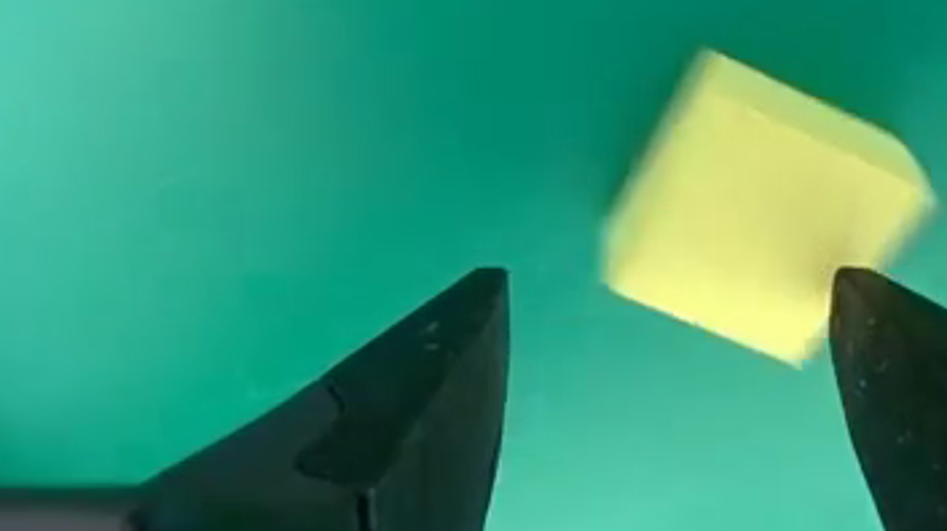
Input: What's the camera's distance to the yellow block? Tell me briefly.
Output: Depth: 107 mm.
Input: I'd like to know the width of the yellow block. Tell me briefly.
Output: 31 mm
